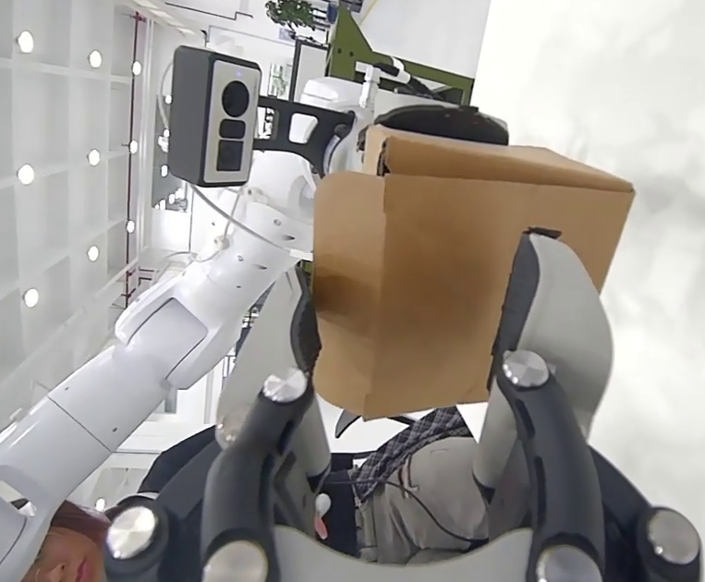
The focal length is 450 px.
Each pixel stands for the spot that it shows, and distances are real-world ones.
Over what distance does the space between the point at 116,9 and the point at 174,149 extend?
7361 mm

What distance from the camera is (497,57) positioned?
1.677 feet

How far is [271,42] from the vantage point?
607.5 cm

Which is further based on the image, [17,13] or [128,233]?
[128,233]

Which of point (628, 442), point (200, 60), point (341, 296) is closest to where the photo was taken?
point (341, 296)

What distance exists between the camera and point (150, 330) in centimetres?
50.4

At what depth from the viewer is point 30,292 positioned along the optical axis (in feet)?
17.262

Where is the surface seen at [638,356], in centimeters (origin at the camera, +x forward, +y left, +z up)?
(26.8, -18.7, -4.6)

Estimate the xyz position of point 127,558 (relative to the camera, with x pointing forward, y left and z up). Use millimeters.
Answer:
(72, 35, -42)

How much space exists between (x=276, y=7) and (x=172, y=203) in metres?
3.027

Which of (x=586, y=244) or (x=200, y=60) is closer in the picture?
(x=586, y=244)

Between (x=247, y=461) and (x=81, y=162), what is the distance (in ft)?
22.371

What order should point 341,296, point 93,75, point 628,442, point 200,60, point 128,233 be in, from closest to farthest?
point 341,296 < point 200,60 < point 628,442 < point 93,75 < point 128,233

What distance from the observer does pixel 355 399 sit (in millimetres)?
149

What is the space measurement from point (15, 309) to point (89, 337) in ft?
4.092

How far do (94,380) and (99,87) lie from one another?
21.969 feet

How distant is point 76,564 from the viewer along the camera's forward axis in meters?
0.669

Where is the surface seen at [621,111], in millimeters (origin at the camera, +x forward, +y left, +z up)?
(297, -198, 134)

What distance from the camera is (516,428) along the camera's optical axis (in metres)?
0.081

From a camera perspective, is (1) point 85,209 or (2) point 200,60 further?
(1) point 85,209

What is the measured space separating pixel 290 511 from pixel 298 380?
24 millimetres

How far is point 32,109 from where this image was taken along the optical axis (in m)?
4.917

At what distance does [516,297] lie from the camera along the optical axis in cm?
10.3
